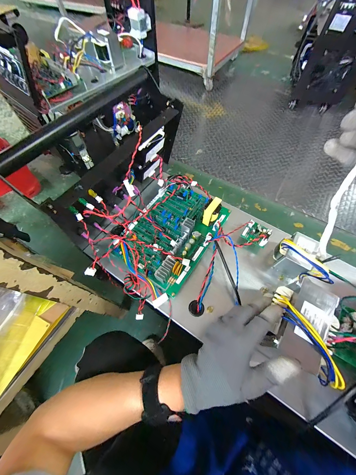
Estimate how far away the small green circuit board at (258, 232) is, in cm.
40.9
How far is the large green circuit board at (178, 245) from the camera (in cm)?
40.4
